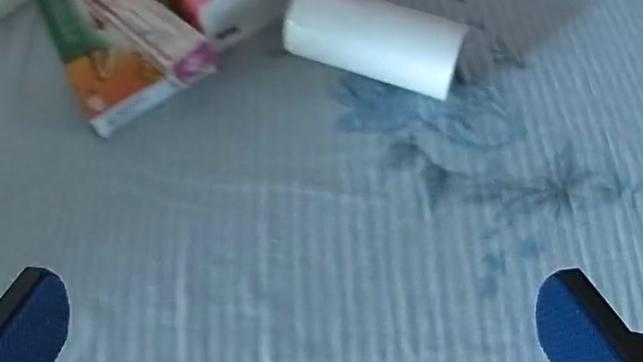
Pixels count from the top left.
Operator: How long is the white roll from one end to the other?
Robot: 9.9 centimetres
Operator: is the white roll over 3 centimetres wide
(Y/N)
Robot: Y
Operator: what depth is the white roll at
Robot: 31.2 centimetres
